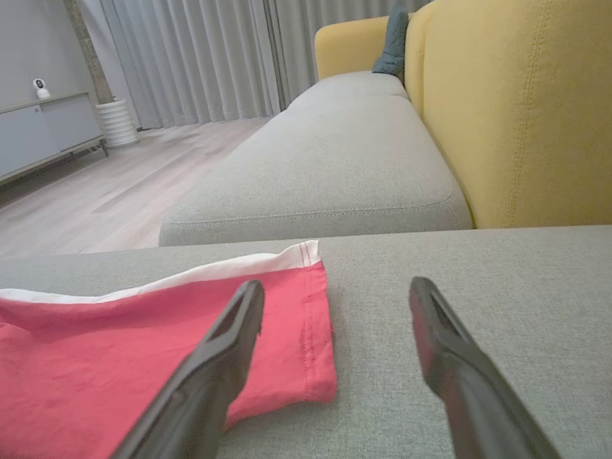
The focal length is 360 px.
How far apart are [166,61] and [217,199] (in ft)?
12.144

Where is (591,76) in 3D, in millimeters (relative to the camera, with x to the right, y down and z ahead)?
(323, -174, 393)

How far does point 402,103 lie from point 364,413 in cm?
128.8

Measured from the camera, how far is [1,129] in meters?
2.212

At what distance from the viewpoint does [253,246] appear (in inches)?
17.72

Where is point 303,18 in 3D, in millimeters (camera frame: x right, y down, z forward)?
(-13, -1894, 3409)

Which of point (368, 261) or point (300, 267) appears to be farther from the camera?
point (368, 261)

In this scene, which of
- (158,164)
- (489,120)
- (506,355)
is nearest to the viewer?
(506,355)

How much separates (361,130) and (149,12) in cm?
359.1

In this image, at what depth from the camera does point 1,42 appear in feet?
8.598

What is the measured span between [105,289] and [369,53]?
100.89 inches

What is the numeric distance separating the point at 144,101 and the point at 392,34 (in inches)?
112.53

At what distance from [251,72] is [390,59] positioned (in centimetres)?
184.2

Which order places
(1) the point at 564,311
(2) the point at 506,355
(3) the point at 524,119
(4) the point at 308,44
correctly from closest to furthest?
1. (2) the point at 506,355
2. (1) the point at 564,311
3. (3) the point at 524,119
4. (4) the point at 308,44

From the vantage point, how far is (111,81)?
3576mm

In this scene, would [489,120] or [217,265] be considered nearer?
[217,265]

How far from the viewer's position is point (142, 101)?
13.122 feet

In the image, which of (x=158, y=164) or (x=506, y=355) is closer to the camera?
(x=506, y=355)

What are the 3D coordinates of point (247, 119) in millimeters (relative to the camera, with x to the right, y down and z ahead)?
(-592, -1120, 3846)

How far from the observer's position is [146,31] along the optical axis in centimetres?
368.6

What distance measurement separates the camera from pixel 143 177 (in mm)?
2336

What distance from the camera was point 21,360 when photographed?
0.247 m

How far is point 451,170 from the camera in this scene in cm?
75.8
